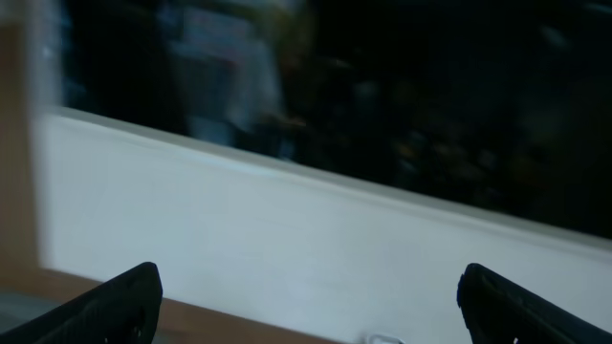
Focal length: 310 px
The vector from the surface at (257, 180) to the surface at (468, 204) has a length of 40.6 centimetres.
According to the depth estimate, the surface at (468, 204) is 59.5 centimetres from the camera.
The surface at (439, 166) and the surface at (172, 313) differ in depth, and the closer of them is the surface at (439, 166).
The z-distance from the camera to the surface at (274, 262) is 63.9 centimetres.
